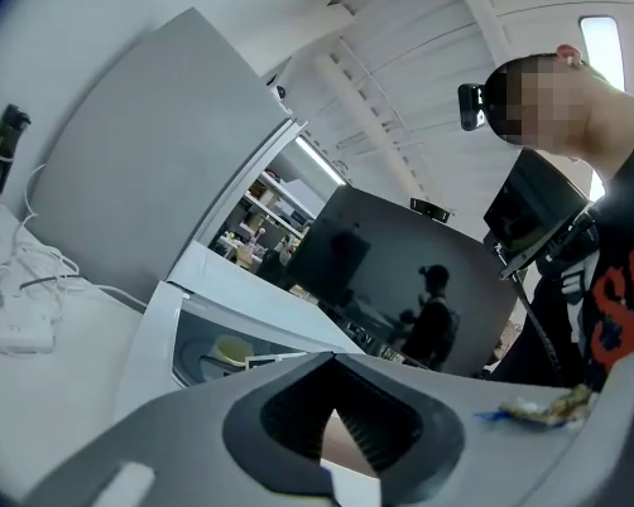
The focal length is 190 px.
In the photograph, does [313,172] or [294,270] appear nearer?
[294,270]

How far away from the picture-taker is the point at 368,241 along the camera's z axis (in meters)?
1.026

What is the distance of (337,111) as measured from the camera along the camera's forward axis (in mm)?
2187

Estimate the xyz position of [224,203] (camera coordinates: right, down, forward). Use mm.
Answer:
(-284, -150, 564)

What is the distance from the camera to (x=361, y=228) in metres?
1.066

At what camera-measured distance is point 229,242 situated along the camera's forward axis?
7.926ft

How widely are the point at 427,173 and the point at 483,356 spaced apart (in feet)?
7.380

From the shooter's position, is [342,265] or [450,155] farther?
[450,155]

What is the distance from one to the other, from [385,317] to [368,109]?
7.243 ft

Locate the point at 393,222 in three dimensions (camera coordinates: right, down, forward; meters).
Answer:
(0.418, -0.176, 0.994)

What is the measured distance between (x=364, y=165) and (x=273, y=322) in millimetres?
3037

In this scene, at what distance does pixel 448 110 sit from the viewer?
1242mm

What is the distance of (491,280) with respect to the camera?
0.685 meters

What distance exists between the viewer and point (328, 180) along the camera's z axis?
3.614m

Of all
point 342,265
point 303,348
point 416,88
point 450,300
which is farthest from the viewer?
point 416,88

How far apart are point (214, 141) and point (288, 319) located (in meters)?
0.518

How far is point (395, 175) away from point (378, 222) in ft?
5.399

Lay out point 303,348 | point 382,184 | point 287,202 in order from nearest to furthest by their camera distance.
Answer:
point 303,348 < point 382,184 < point 287,202

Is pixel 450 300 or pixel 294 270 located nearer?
pixel 450 300

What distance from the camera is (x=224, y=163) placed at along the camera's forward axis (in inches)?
20.63

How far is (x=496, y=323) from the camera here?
620 mm

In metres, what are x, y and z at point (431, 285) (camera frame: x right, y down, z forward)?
(0.551, 0.158, 0.815)

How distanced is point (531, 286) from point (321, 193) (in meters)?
4.394
